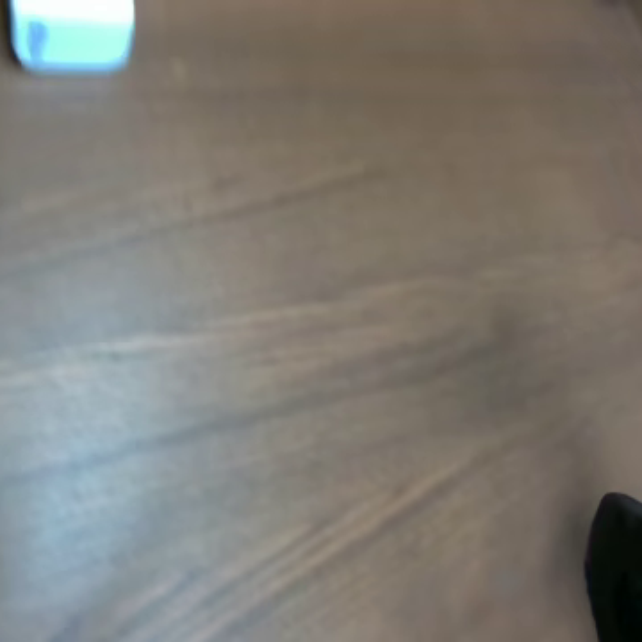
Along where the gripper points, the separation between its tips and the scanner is 41.5 centimetres.
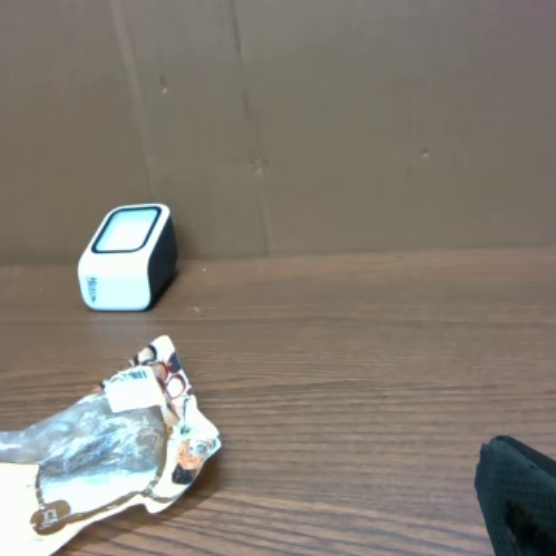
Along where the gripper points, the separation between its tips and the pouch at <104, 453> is 18.2 centimetres.
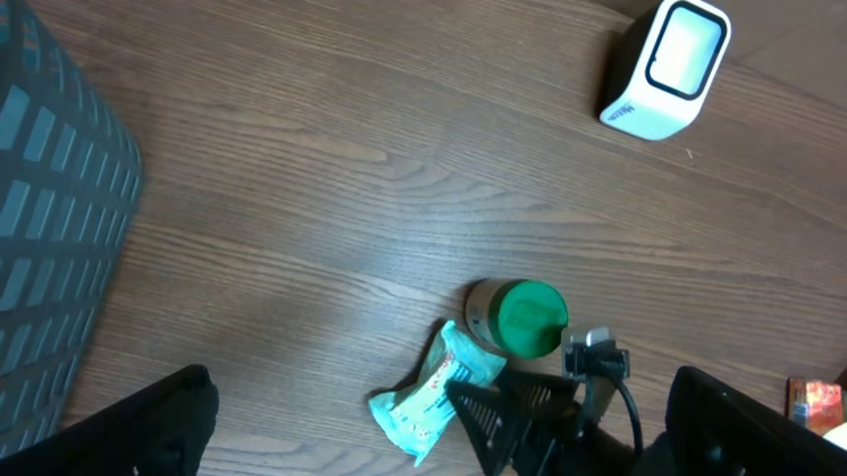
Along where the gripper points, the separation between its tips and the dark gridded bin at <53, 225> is 15.2 centimetres.
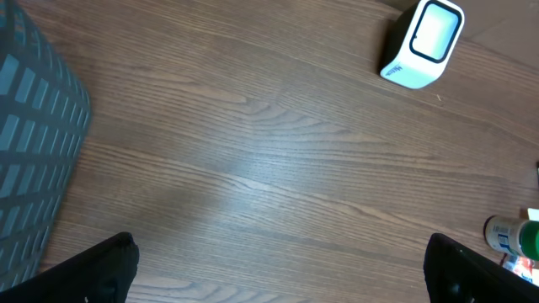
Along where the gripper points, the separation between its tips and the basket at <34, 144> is 14.0 centimetres.
